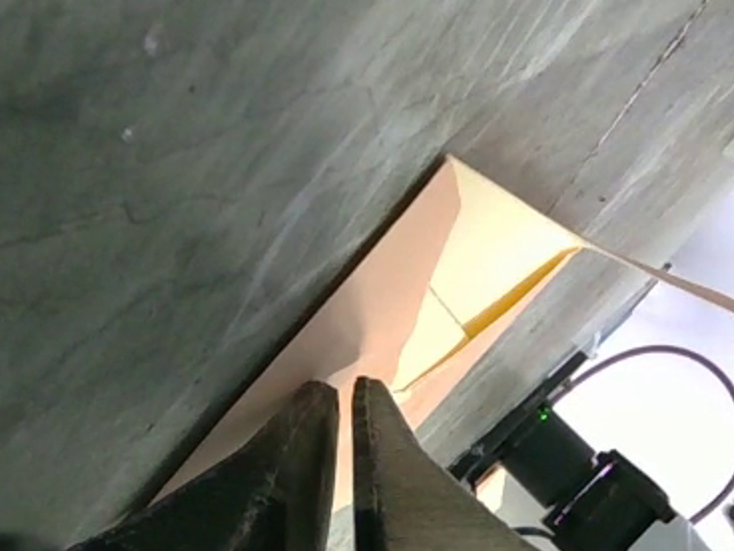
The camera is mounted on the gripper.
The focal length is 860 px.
Of pixel (697, 180) and pixel (16, 320), the lower depth value goes to pixel (16, 320).
The vector from pixel (731, 62) to pixel (302, 236) has a length of 182 millimeters.
Measured from the camera, pixel (308, 106) is 78 millimeters away.
Seen from the camera, pixel (302, 236) lies at a depth of 99 millimeters.
Looking at pixel (525, 120) and pixel (625, 530), the camera sits closer to pixel (525, 120).
The z-distance from the camera to pixel (731, 62) is 235 millimeters.
The actual distance between pixel (16, 320) and pixel (625, 530) is close to 631 millimeters.
